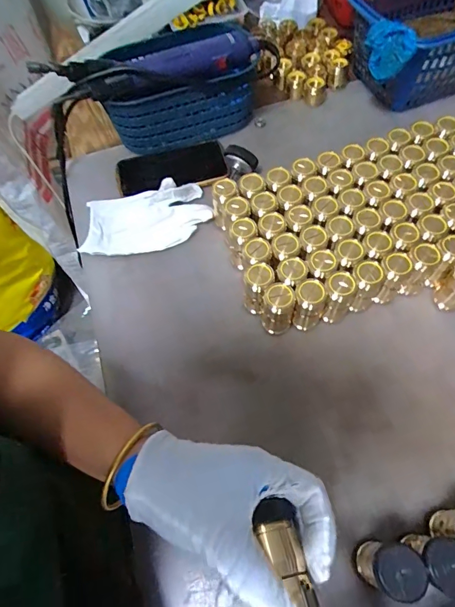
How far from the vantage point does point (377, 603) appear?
326 millimetres

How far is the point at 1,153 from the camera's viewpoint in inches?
26.52

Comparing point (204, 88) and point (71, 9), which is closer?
point (204, 88)

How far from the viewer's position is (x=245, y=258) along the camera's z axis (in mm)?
435

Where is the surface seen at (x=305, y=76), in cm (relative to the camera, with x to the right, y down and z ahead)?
(12.1, -34.9, 61.2)

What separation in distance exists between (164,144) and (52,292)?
0.617 meters

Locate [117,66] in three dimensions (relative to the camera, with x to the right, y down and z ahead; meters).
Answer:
(-0.137, -0.293, 0.493)

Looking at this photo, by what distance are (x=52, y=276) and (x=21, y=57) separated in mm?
481

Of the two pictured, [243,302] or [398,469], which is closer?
[398,469]

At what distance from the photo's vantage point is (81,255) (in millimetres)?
497

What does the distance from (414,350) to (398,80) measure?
36.7cm

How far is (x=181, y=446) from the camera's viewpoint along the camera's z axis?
0.836ft

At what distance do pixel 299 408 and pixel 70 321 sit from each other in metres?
0.568

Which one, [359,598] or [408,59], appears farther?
[408,59]

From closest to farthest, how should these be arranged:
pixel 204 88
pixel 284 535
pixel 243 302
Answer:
pixel 284 535 → pixel 243 302 → pixel 204 88

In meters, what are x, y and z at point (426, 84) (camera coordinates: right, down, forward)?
(0.275, -0.302, 0.549)

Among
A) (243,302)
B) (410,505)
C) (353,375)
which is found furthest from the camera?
(243,302)

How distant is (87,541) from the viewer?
0.285 meters

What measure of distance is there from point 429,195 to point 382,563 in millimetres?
366

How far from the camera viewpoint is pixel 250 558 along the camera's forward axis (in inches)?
8.04

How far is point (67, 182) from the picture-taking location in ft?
1.888

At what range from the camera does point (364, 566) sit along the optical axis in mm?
326

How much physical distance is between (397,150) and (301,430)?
14.10 inches
